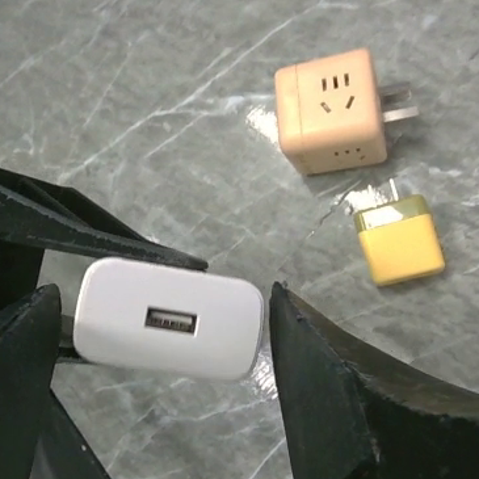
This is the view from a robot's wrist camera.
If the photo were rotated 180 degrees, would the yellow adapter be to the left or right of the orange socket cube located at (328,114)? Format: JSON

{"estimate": "left"}

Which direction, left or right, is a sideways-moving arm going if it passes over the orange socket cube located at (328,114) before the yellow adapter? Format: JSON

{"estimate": "right"}

